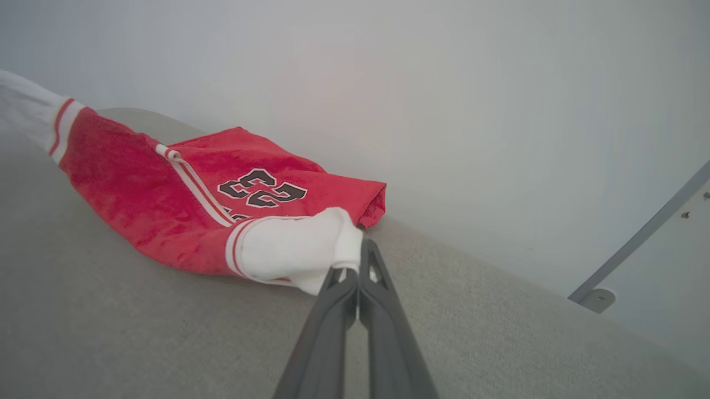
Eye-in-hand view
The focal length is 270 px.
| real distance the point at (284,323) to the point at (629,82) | 18 inches |
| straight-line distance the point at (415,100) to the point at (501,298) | 11 inches |
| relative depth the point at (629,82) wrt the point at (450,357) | 3 inches |
